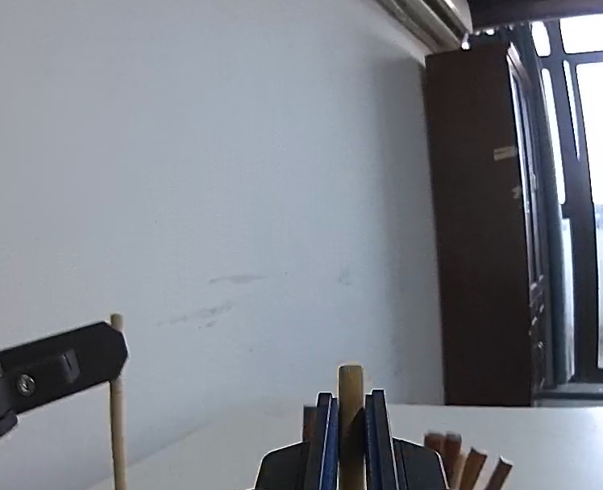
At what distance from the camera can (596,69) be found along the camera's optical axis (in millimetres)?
2719

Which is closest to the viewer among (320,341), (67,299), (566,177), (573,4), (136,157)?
(67,299)

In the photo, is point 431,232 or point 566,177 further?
point 566,177

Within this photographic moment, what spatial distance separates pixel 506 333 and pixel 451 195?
692mm

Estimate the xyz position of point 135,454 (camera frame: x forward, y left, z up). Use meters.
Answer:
(0.833, 0.322, -0.380)

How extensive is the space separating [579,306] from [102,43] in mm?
3057

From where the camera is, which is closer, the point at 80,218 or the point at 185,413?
the point at 80,218

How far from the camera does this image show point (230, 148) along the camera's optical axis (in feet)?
3.762

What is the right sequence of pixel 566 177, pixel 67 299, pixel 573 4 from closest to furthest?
pixel 67 299 < pixel 573 4 < pixel 566 177

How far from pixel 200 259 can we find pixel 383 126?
110.0 centimetres

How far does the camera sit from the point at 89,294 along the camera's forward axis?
31.82 inches

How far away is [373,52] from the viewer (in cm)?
186.1

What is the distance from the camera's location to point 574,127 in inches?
111.24

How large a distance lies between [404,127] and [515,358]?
116.7cm

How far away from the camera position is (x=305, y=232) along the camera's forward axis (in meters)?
1.388

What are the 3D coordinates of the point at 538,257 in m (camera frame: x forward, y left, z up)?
(2.292, -1.187, -0.049)

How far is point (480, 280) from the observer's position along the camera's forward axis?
7.128 feet

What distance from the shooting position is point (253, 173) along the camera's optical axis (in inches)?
47.89

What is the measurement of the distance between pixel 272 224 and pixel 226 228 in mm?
172

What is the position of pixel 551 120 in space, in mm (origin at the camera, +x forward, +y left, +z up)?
(2893, -1612, 853)

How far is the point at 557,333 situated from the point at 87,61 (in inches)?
116.34

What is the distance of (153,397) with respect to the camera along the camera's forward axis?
2.952 ft
